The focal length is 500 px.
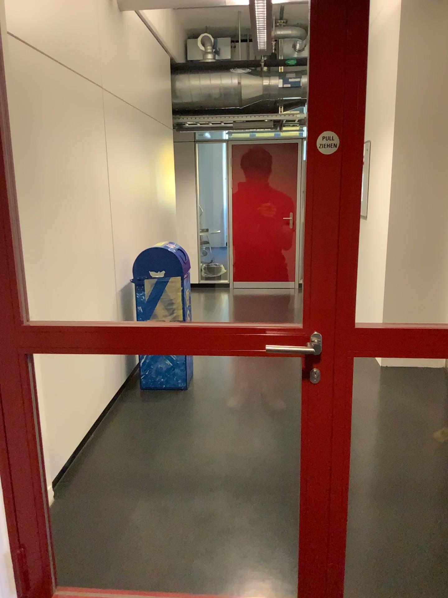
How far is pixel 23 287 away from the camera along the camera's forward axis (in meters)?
1.53

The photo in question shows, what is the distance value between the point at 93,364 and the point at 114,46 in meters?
2.24

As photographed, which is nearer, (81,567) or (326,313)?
(326,313)

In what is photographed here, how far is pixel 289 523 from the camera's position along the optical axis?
2.26m

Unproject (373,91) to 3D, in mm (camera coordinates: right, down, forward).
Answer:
(1260, -1748, 4211)

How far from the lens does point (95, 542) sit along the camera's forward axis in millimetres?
2152

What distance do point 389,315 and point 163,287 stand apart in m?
1.96

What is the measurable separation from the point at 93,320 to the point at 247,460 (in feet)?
4.03

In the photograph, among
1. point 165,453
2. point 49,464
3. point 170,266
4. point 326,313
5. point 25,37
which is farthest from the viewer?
point 170,266

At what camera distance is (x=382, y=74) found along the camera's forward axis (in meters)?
4.09

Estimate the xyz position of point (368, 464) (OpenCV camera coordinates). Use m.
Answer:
(0.79, 0.92, 2.74)

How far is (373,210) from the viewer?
441 centimetres

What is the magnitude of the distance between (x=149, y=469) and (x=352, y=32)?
229cm

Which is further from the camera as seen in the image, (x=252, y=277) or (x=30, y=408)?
(x=252, y=277)

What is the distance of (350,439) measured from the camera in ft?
9.61

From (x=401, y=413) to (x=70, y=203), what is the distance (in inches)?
96.7

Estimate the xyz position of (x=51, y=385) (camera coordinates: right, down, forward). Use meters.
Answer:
(-0.87, 0.44, 2.49)

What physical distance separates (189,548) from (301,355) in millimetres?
1184

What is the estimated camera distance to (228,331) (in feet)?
4.89

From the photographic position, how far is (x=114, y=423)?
3260 millimetres

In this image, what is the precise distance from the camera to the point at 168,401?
3.59 m

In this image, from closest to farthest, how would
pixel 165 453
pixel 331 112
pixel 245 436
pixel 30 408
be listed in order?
pixel 331 112 → pixel 30 408 → pixel 165 453 → pixel 245 436

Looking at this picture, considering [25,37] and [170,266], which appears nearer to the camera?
[25,37]
